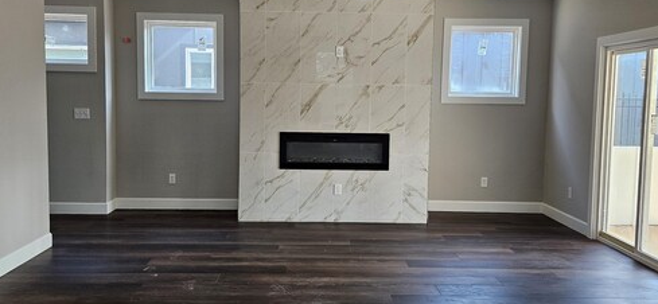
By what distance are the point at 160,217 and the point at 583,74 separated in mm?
5098

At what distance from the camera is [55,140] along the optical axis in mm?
5880

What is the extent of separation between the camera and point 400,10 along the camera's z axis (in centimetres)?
567

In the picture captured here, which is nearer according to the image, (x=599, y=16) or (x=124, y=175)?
(x=599, y=16)

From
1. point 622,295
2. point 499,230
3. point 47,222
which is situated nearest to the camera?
point 622,295

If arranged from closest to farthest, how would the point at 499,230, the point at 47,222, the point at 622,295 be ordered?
the point at 622,295 → the point at 47,222 → the point at 499,230

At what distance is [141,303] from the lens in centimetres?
345

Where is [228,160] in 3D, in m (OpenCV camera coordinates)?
(-1.29, 0.11, 6.32)

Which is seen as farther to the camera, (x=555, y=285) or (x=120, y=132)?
(x=120, y=132)

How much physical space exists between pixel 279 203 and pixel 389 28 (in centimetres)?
240

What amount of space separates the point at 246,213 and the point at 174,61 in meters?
2.14

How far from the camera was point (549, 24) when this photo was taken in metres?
6.22

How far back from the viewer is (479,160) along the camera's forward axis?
6468 millimetres

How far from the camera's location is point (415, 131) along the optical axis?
19.1 feet

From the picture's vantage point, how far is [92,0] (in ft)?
18.8

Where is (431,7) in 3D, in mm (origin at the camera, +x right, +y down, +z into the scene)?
(1172, -1661, 5667)

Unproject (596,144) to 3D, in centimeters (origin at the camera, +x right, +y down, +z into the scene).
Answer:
(279, -8, 522)

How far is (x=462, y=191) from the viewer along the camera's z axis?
21.5ft

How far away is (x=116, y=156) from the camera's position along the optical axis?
6240mm

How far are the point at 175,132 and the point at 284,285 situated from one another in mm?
3180

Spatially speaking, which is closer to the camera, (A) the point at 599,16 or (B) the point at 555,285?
(B) the point at 555,285

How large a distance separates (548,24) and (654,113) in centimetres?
219

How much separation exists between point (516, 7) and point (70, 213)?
6.04m
